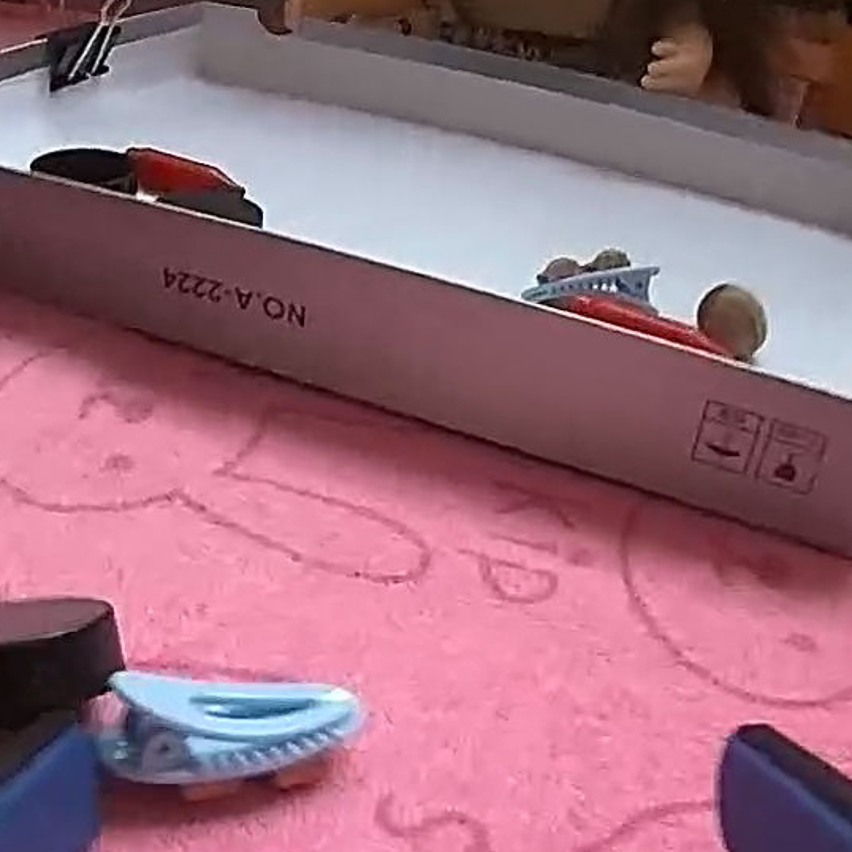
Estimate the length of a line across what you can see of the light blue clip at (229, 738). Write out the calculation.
True size ≈ 1.4 cm
Endpoints: (226, 785), (233, 684)
Size in the image = √((233 - 226)² + (785 - 684)²) = 101 px
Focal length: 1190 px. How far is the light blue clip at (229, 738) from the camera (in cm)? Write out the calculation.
Depth = focal length × true size / size in the image = 1190 × 1.4 / 101 = 16.5 cm
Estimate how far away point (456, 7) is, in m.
0.52
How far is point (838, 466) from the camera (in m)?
0.23
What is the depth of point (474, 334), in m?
0.25
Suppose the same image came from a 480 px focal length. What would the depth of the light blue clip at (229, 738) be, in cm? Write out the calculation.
Depth = focal length × true size / size in the image = 480 × 1.4 / 101 = 6.7 cm
